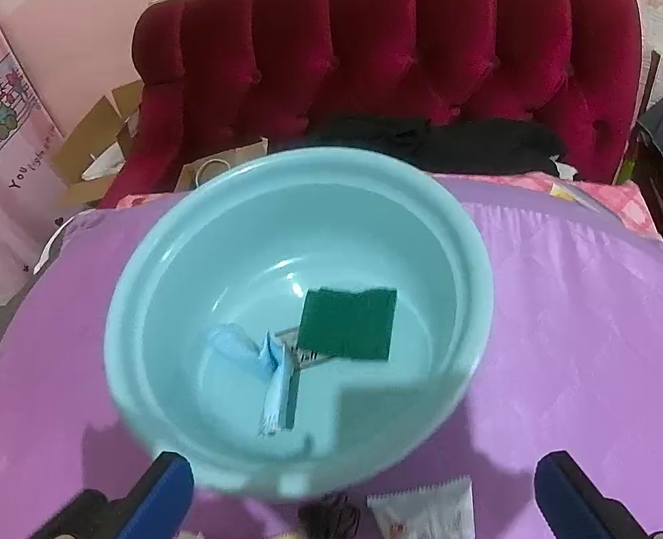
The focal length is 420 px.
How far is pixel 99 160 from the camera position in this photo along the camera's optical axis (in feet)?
3.585

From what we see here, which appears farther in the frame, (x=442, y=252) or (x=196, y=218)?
(x=196, y=218)

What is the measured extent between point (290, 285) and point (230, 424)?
0.439ft

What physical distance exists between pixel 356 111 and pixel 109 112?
84.0 cm

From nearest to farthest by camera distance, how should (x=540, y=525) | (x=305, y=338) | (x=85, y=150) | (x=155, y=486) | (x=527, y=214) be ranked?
(x=155, y=486) → (x=540, y=525) → (x=305, y=338) → (x=527, y=214) → (x=85, y=150)

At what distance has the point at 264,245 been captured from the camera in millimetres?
373

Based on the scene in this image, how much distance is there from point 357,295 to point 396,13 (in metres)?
0.740

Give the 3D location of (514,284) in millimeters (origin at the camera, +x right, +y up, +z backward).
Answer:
(158, -10, -336)

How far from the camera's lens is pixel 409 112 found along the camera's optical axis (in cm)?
89.9

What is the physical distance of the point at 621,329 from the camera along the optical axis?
0.939ft

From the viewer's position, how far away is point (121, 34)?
1003 millimetres

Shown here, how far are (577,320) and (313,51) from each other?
815 millimetres

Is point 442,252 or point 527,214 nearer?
point 442,252

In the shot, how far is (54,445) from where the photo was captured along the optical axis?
319mm

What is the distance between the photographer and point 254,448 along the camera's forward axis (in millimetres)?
287

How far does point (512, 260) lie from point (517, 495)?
0.671 feet

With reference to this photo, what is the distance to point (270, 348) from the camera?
307 mm

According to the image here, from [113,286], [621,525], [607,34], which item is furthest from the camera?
[607,34]

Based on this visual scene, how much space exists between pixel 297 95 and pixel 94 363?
30.35 inches

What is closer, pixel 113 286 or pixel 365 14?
pixel 113 286

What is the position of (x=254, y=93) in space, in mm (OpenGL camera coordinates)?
(-191, 434, -944)

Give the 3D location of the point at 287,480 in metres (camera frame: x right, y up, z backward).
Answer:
(-0.024, -0.105, -0.189)

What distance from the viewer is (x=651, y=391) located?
0.248m
